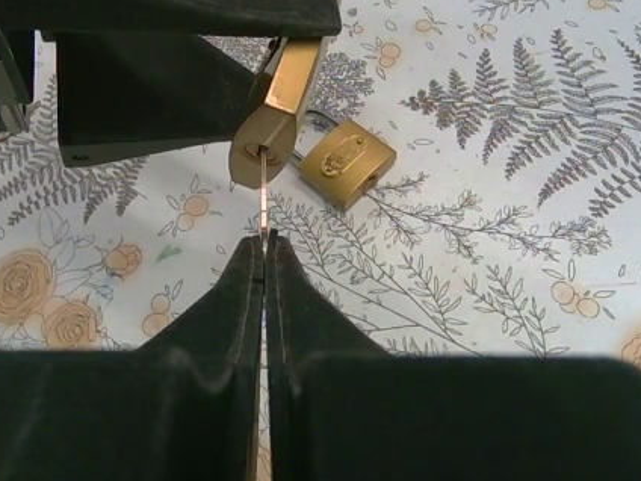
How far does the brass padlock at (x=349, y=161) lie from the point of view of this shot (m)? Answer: 0.276 m
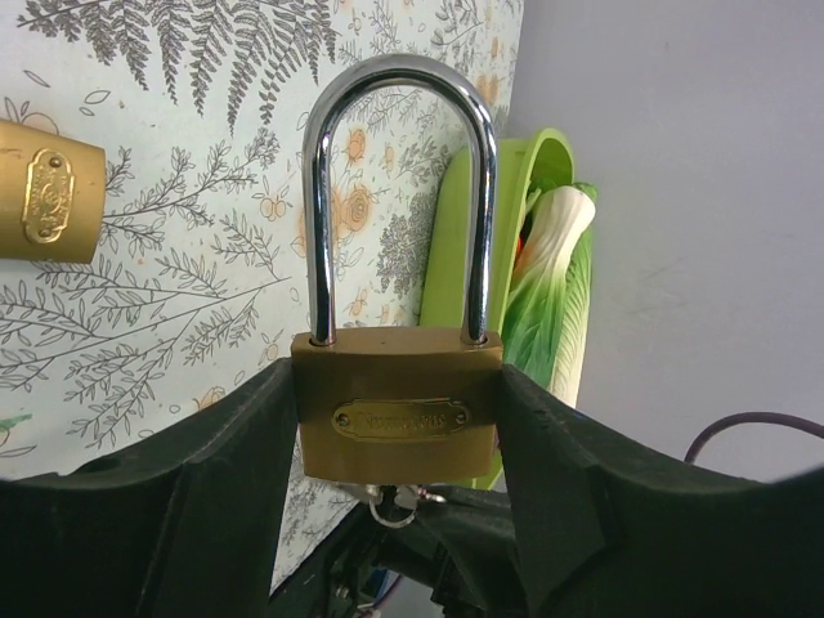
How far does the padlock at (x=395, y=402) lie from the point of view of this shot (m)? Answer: 0.136 m
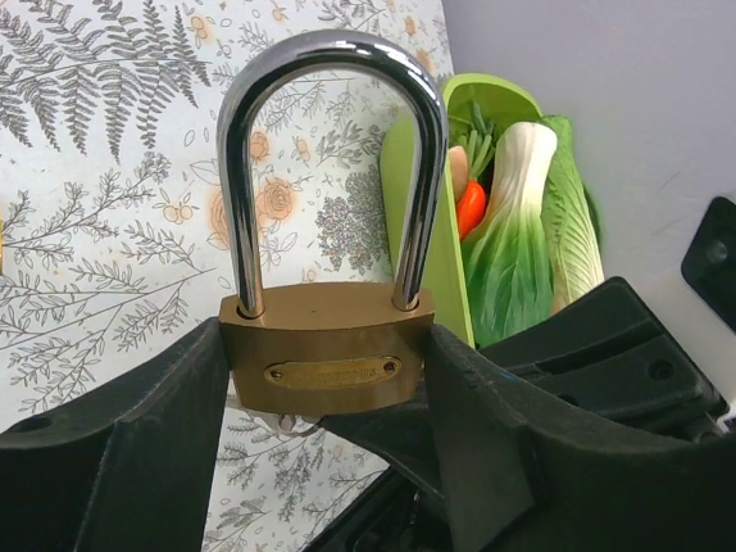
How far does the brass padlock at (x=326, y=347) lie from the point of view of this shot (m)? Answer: 0.129 m
